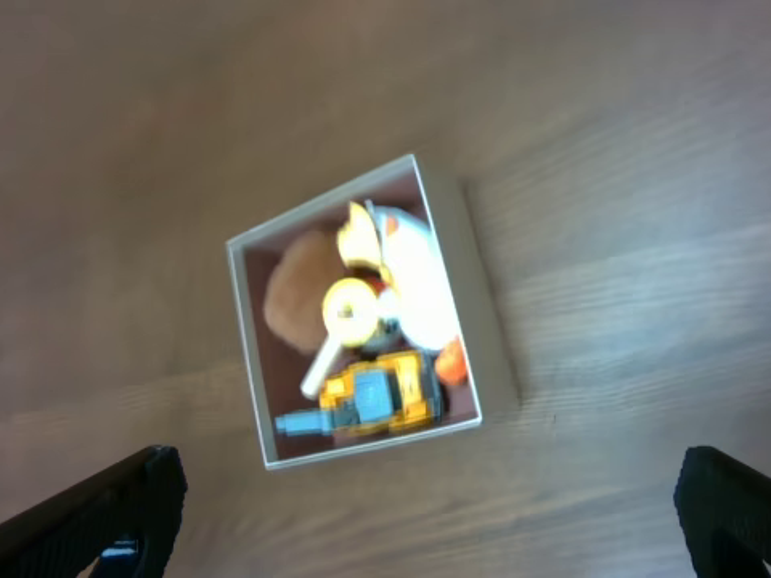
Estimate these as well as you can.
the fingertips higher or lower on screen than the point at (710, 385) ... lower
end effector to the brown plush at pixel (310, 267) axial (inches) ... 12.8
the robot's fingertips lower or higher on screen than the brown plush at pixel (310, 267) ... lower
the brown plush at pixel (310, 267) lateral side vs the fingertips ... left
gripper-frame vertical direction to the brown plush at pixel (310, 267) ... down
